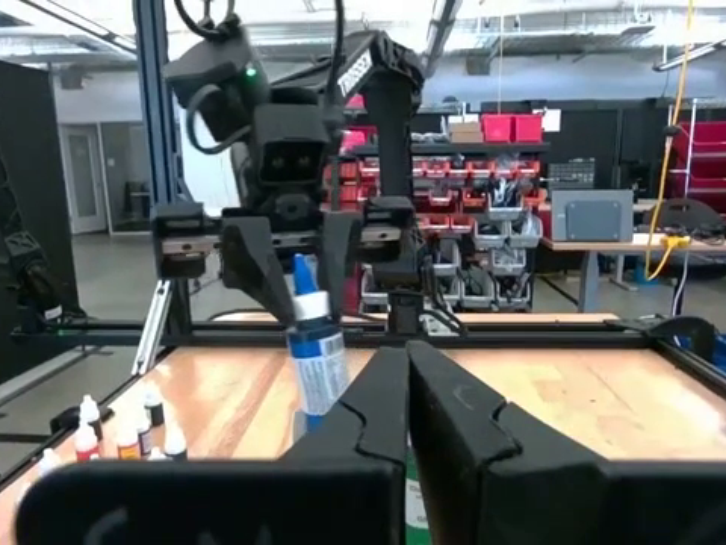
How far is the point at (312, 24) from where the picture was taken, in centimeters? 452
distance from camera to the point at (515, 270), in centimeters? 223
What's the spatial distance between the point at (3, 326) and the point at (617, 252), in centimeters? 296
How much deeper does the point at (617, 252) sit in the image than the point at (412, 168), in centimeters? 145
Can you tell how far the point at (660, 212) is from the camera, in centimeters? 244
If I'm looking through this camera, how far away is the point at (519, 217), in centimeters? 222
